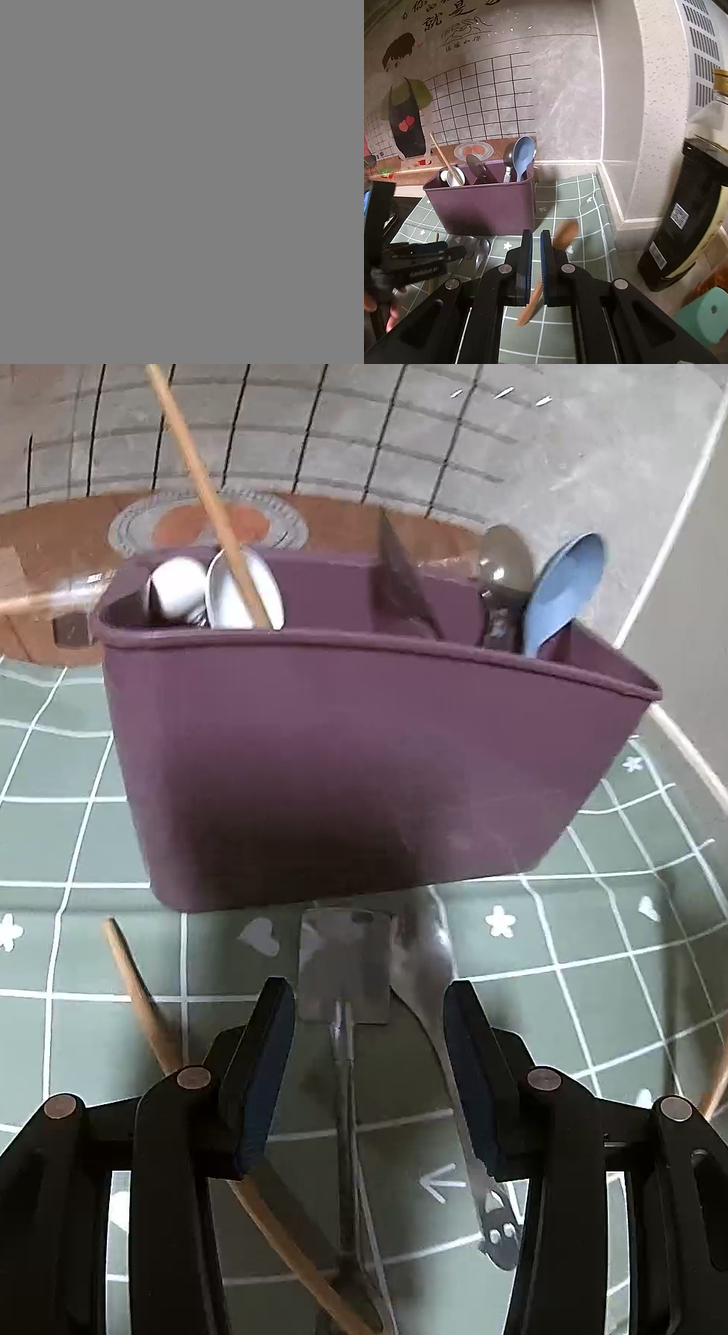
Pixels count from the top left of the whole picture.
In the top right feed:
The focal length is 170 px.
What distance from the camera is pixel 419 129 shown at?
1.237 feet

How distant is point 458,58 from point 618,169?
0.408 m

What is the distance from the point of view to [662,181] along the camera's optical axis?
0.604 ft

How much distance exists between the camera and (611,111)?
27.5cm

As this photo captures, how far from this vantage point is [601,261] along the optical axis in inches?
8.42

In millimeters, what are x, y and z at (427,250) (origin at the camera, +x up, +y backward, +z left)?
(-98, -192, 172)

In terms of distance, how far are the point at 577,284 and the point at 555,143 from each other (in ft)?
1.121

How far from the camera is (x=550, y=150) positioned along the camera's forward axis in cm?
39.0

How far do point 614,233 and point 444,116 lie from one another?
445 millimetres

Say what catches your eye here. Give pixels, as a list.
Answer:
- teal lid (705,314)
- dark sauce bottle (697,213)
- wooden spoon (565,232)

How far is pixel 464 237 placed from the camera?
27.6 centimetres

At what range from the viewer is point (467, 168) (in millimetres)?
298

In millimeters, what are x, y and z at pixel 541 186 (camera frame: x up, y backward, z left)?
(-10, -404, 10)

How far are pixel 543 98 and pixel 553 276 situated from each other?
336 mm

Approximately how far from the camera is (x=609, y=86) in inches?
10.53

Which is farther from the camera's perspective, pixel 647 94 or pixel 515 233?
pixel 515 233

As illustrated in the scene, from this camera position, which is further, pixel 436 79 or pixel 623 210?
pixel 436 79

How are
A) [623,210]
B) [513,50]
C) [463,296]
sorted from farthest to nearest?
[513,50], [623,210], [463,296]
